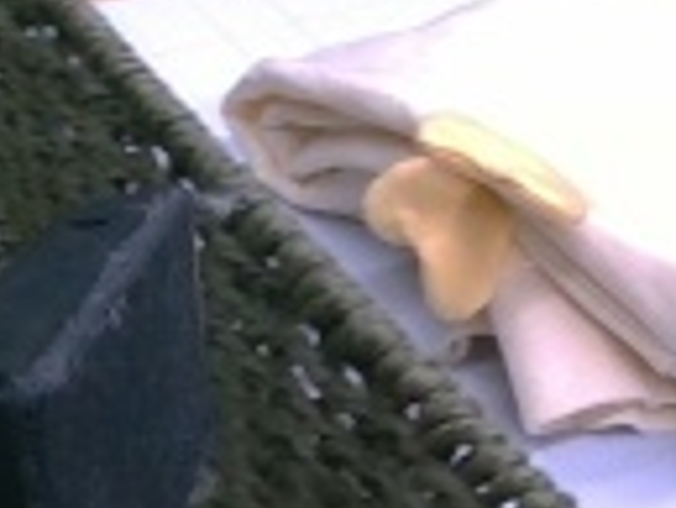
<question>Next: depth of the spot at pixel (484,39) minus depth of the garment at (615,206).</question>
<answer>7.4 centimeters</answer>
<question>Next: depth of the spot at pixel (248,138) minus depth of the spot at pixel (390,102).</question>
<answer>7.3 centimeters</answer>
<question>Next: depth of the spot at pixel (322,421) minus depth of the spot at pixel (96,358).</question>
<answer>9.2 centimeters</answer>
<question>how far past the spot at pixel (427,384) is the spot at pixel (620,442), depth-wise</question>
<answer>14.5 centimeters</answer>
